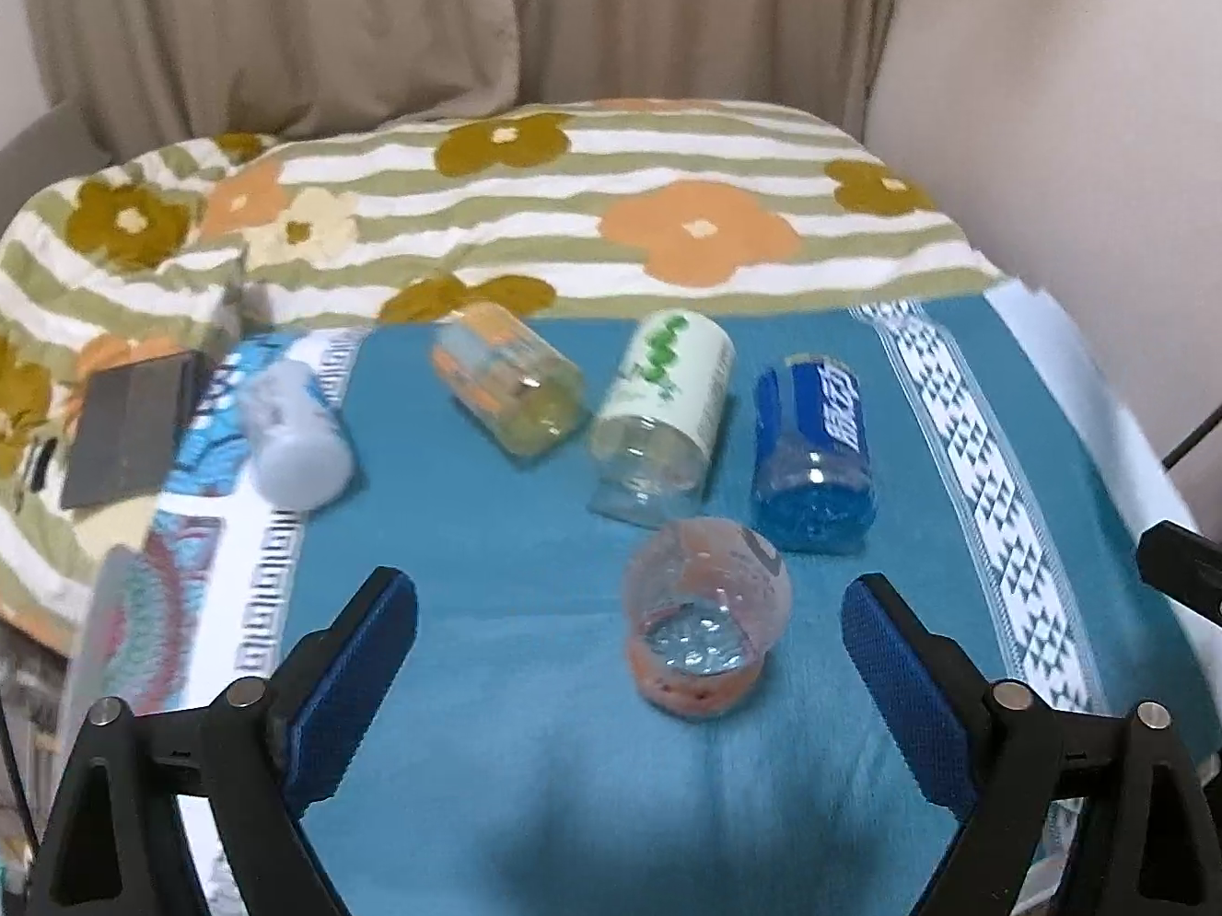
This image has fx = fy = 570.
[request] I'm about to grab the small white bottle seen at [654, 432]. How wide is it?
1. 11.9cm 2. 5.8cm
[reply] 2. 5.8cm
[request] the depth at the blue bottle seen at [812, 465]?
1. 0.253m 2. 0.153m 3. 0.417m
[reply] 1. 0.253m
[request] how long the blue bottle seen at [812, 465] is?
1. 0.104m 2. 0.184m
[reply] 1. 0.104m
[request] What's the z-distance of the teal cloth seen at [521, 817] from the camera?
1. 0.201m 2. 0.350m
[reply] 1. 0.201m
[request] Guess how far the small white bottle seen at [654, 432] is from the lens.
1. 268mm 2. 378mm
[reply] 1. 268mm
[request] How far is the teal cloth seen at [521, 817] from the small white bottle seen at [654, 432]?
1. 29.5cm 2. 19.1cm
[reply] 2. 19.1cm
